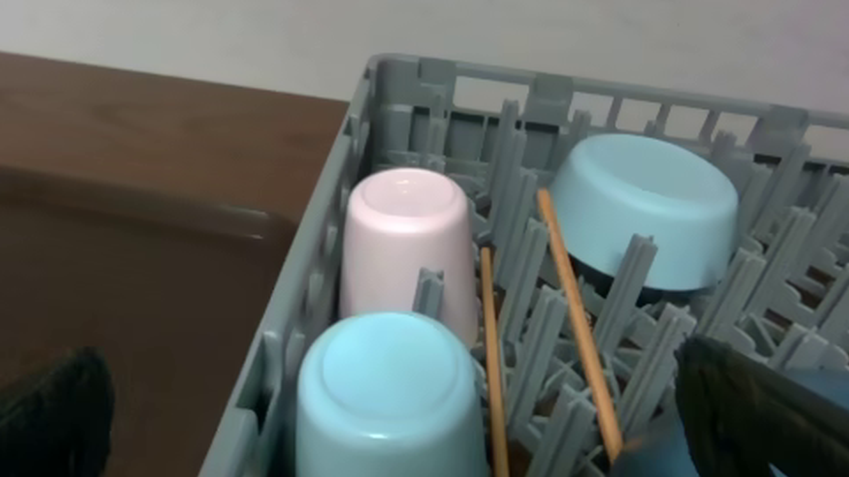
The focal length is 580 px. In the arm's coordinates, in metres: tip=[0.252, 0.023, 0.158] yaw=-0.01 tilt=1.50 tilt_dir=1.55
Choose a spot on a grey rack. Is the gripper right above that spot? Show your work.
Grey rack: pixel (833, 295)
Where the gripper would land: below the picture
Offset right in the picture ≈ 0.245 m
Offset up in the picture ≈ 0.167 m
Picture right, in the arm's axes = (cos(yaw), sin(yaw)) = (cos(-0.01), sin(-0.01)) = (1.000, -0.010)
Picture up, in the arm's axes = (-sin(yaw), cos(yaw)) = (0.010, 1.000)
Move = offset right · picture right + offset up · picture up = 0.245 · (1.000, -0.010) + 0.167 · (0.010, 1.000) = (0.247, 0.165) m
Goal = tip + move = (0.252, 0.023) + (0.247, 0.165) = (0.499, 0.188) m
Length of the move = √(0.247² + 0.165²) = 0.297 m
Lined up (within 0.02 m)? 0.297 ≥ 0.02, so no
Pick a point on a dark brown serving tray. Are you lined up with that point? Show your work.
Dark brown serving tray: pixel (0, 265)
Where the gripper would land: below the picture
Offset right in the picture ≈ -0.223 m
Offset up in the picture ≈ 0.213 m
Picture right, in the arm's axes = (cos(yaw), sin(yaw)) = (cos(-0.01), sin(-0.01)) = (1.000, -0.010)
Picture up, in the arm's axes = (-sin(yaw), cos(yaw)) = (0.010, 1.000)
Move = offset right · picture right + offset up · picture up = -0.223 · (1.000, -0.010) + 0.213 · (0.010, 1.000) = (-0.221, 0.215) m
Goal = tip + move = (0.252, 0.023) + (-0.221, 0.215) = (0.031, 0.238) m
Length of the move = √((-0.221)² + 0.215²) = 0.308 m
Lined up (within 0.02 m)? 0.308 ≥ 0.02, so no
